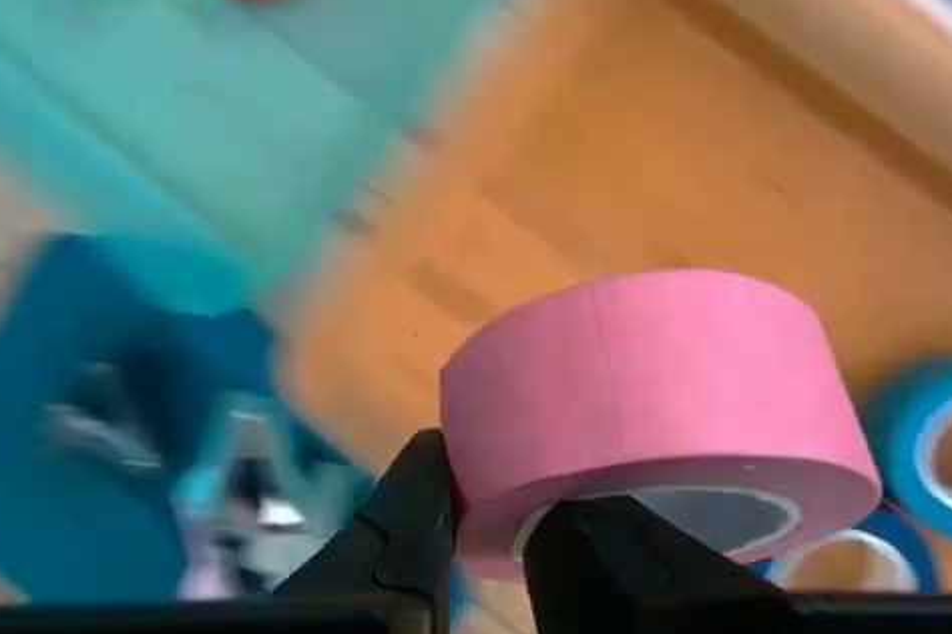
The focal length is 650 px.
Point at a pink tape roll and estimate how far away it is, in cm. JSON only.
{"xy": [647, 388], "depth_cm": 7.5}
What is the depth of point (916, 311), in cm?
22.6
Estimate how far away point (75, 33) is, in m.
0.274
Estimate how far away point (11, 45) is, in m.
0.281
